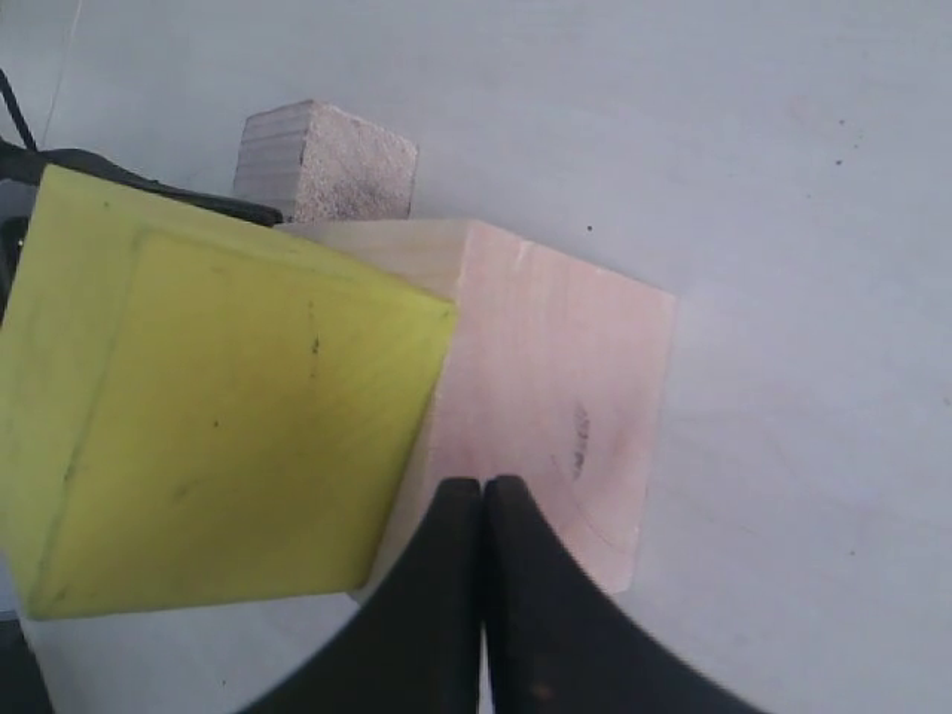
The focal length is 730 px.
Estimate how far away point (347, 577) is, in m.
0.143
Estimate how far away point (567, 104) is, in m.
0.239
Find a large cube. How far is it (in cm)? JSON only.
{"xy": [558, 374], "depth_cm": 16.3}
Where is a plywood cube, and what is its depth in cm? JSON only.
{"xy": [325, 164], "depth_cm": 26.2}
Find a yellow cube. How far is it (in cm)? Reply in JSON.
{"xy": [207, 402], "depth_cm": 11.7}
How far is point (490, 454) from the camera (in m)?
0.151
